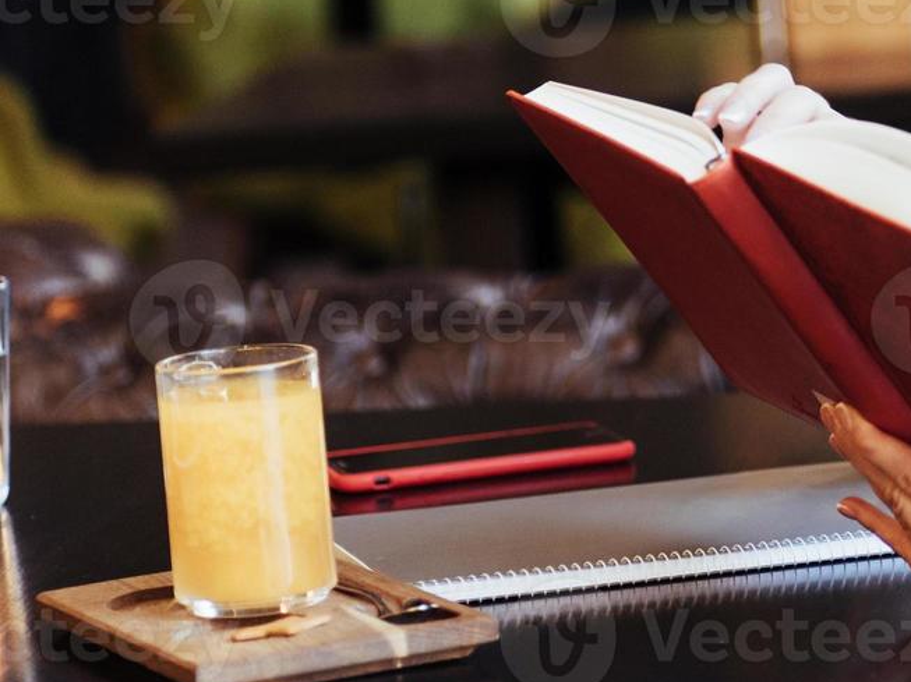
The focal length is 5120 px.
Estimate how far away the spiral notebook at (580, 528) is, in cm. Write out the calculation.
Opposite edges: (339, 549), (870, 492)
Real size across the line of sight ≈ 22.4 cm
Apparent size = √((870 − 339)² + (549 − 492)²) = 534 px
Depth = focal length × real size / apparent size = 5120 × 22.4 / 534 = 214.8 cm
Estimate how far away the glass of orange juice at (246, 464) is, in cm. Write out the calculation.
Opposite edges: (234, 346), (258, 617)
Real size across the line of sight ≈ 10.8 cm
Apparent size = √((258 − 234)² + (617 − 346)²) = 272 px
Depth = focal length × real size / apparent size = 5120 × 10.8 / 272 = 203.3 cm
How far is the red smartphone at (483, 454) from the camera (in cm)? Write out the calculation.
Opposite edges: (327, 475), (631, 440)
Real size across the line of sight ≈ 13.6 cm
Apparent size = √((631 − 327)² + (475 − 440)²) = 306 px
Depth = focal length × real size / apparent size = 5120 × 13.6 / 306 = 227.6 cm
